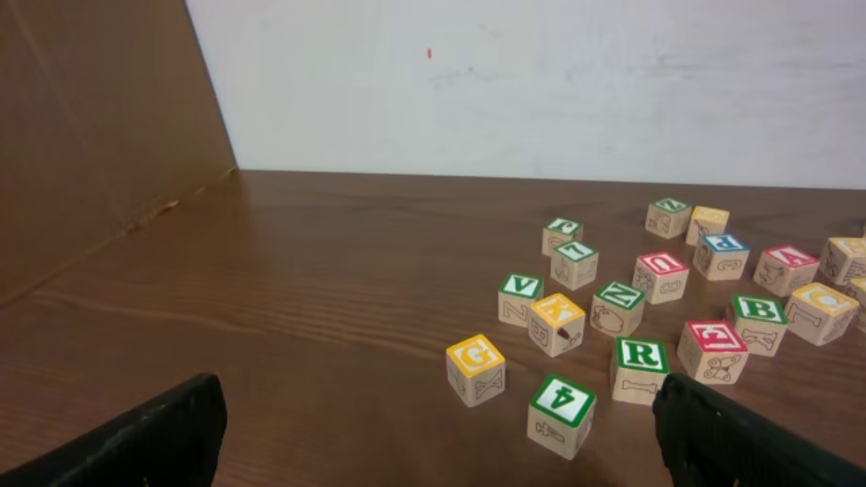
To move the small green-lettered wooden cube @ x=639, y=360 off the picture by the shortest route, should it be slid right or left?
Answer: right
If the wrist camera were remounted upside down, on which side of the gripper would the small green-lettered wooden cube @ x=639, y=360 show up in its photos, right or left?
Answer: left
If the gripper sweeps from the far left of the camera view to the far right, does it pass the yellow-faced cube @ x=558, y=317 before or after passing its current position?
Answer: after
